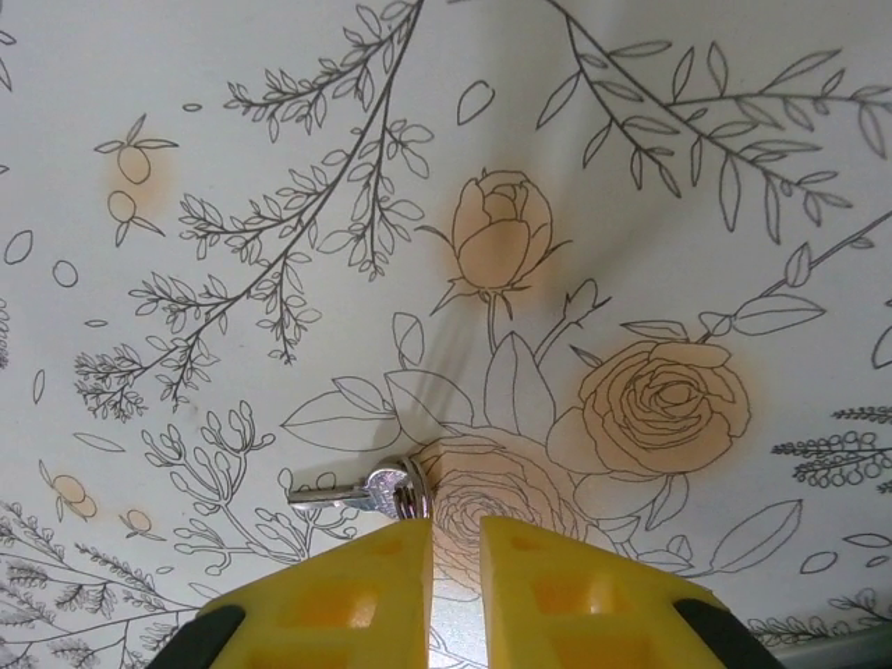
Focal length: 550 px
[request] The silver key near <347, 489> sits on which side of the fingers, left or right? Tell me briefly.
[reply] The silver key near <347, 489>? left.
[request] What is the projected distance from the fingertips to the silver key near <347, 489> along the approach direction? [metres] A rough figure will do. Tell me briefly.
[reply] About 0.02 meters along the axis.
